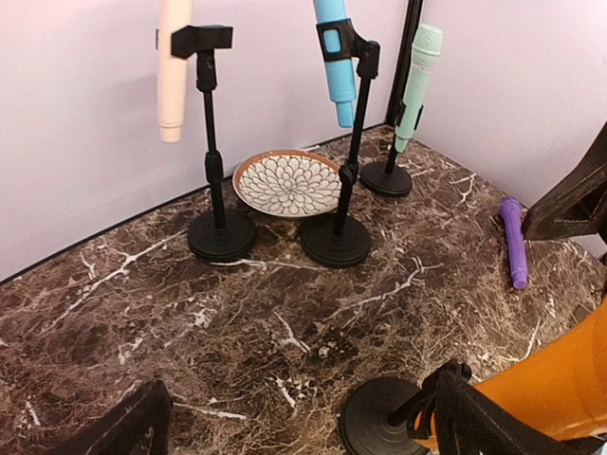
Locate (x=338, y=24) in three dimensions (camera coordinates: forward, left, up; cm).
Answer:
(29.7, -4.5, 21.8)

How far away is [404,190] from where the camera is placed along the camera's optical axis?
24.10 inches

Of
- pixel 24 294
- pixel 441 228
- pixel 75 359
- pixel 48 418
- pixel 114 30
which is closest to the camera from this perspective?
pixel 48 418

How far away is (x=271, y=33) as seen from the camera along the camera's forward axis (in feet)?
1.706

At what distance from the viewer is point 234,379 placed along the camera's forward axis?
0.340 m

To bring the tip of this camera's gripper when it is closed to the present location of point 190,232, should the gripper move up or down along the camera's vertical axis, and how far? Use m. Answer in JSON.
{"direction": "up", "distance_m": 0.048}

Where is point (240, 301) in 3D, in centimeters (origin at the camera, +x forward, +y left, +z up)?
(42.2, 7.3, -9.7)

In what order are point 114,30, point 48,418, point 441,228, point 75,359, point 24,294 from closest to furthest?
point 48,418, point 75,359, point 114,30, point 24,294, point 441,228

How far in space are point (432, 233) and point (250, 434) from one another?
0.438 m

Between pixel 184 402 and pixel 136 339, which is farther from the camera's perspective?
pixel 136 339

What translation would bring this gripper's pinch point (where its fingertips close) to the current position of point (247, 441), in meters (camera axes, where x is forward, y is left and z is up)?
(0.196, 0.053, -0.168)

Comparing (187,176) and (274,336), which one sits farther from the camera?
(187,176)

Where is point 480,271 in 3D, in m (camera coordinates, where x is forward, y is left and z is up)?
(0.483, -0.310, -0.071)

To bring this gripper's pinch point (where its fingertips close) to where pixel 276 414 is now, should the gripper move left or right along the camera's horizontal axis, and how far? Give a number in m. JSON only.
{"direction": "left", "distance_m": 0.023}

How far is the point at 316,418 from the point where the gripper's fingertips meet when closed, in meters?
0.268

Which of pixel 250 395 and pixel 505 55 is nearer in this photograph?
pixel 250 395

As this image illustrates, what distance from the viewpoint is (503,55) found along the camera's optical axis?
1.939ft

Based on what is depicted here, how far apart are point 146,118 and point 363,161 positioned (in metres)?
0.461

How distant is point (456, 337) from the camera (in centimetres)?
39.1

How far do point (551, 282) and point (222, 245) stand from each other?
1.921 feet

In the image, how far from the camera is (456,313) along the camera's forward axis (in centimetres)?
42.1

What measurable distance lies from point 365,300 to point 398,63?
27.86 inches

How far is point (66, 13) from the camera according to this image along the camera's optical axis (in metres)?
0.287

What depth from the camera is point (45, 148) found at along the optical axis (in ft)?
1.220

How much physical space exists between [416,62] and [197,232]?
16.79 inches

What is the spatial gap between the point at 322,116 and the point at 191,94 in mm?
346

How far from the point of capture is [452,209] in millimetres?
604
